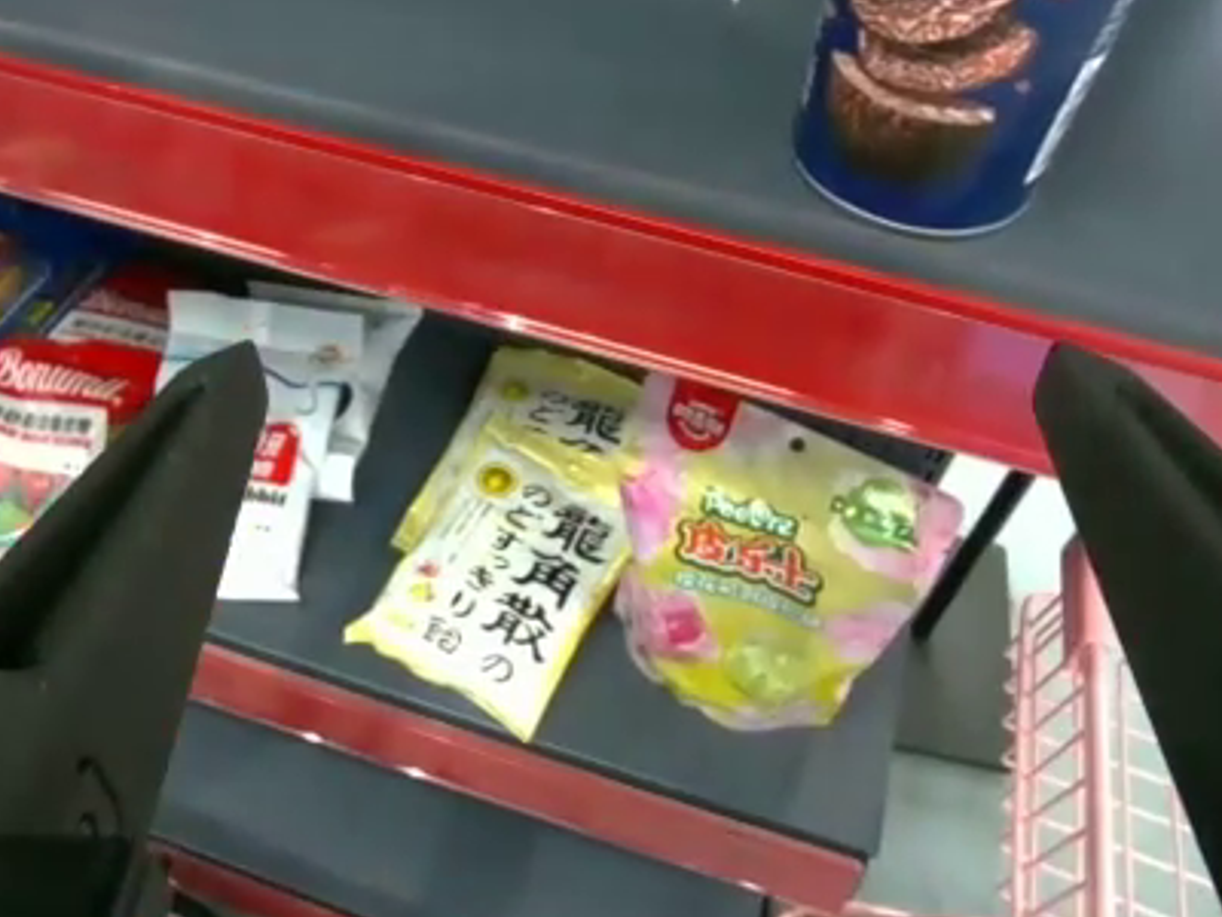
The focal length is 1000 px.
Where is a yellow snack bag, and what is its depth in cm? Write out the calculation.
Location: (481, 615)
Edge pixels: (439, 682), (569, 447)
Span in the image = sqrt((569 - 439)**2 + (682 - 447)**2) = 269 px
Physical span ~ 18.2 cm
Depth = focal length * physical span / span in the image = 1000 * 18.2 / 269 = 67.7 cm
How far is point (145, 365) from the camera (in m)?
0.718
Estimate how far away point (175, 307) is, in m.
0.708
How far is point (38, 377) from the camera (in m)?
0.705
